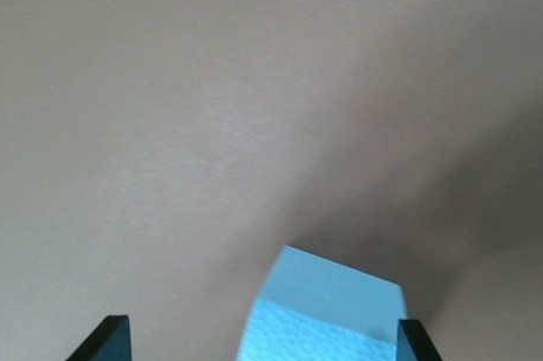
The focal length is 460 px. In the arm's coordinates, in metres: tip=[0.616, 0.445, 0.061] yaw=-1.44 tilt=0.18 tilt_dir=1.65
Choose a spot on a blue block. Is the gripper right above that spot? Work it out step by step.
Blue block: pixel (318, 360)
Where the gripper would land: (267, 327)
Offset right in the picture: about 0.019 m
Offset up in the picture: about -0.011 m
Picture right, in the arm's axes = (cos(yaw), sin(yaw)) = (cos(-1.44), sin(-1.44)) = (0.130, -0.991)
Picture up, in the arm's axes = (-sin(yaw), cos(yaw)) = (0.991, 0.130)
Move = offset right * picture right + offset up * picture up = 0.019 * (0.130, -0.991) + (-0.011) * (0.991, 0.130) = (-0.008, -0.020) m
Goal = tip + move = (0.616, 0.445) + (-0.008, -0.020) = (0.608, 0.425) m
Length of the move = sqrt((-0.008)^2 + (-0.020)^2) = 0.022 m
Lined up (within 0.02 m)? 0.022 >= 0.02, so no
